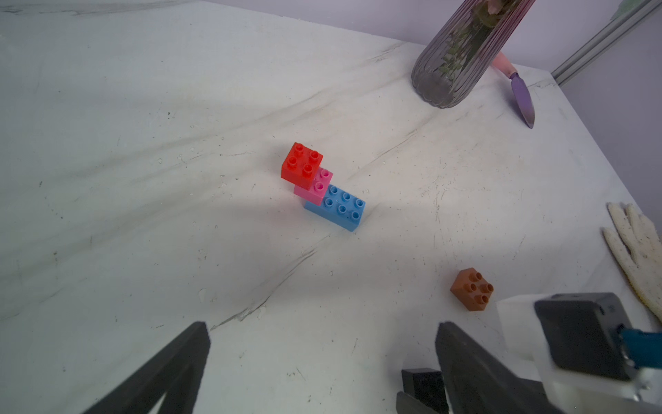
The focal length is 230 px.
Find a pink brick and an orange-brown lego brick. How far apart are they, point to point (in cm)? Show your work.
Pink brick: at (313, 194), depth ≈ 23.7 cm
Orange-brown lego brick: at (472, 289), depth ≈ 25.9 cm
Gap in the image plane ≈ 20.2 cm
Depth gap = 25.9 - 23.7 = 2.2 cm
Straight-line distance = sqrt(gap in the image plane^2 + depth gap^2) = sqrt(20.2^2 + 2.2^2) = 20.3 cm
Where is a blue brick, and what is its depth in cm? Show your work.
Position in the image: (341, 209)
Opposite edges: (329, 220), (343, 191)
Span in pixels = sqrt((343 - 329)^2 + (220 - 191)^2) = 32 px
Actual span ≈ 3.5 cm
Distance = focal length * actual span / span in pixels = 230 * 3.5 / 32 = 25.2 cm
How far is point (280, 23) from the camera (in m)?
0.39
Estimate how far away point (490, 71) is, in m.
0.51
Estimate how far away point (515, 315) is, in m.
0.13
